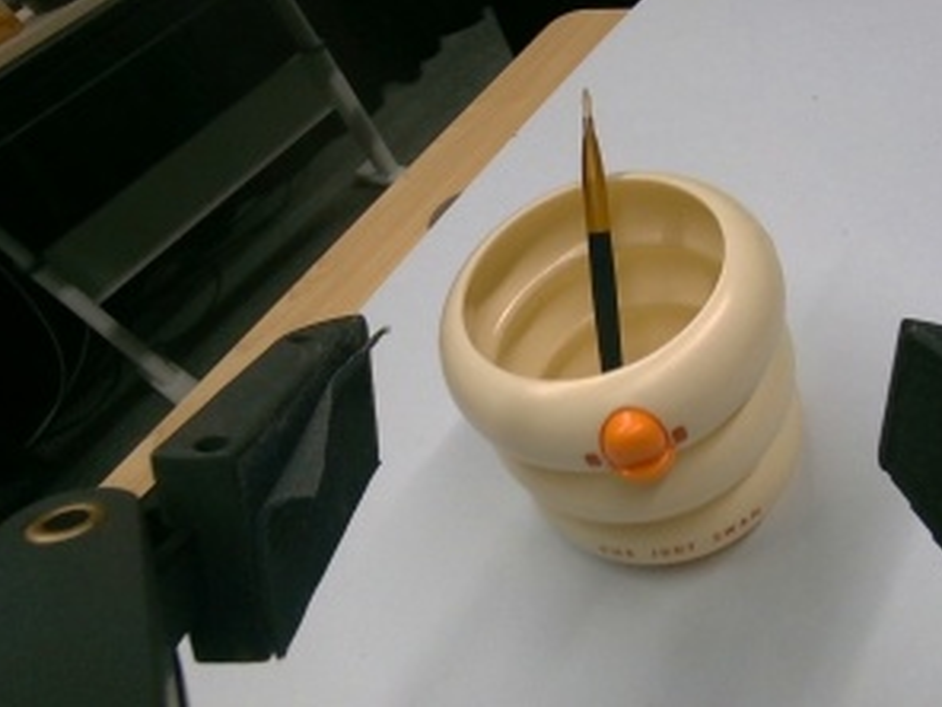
Q: If objects were handed over in order from the top of the image to the bottom, which of the thin dark stick @ (596, 176) or the orange knob @ (638, 444) would be handed over last?
A: the orange knob
Q: If the photo is trimmed a little at a time from the top, which of the orange knob @ (638, 444) or the thin dark stick @ (596, 176) gets cut off first?
A: the thin dark stick
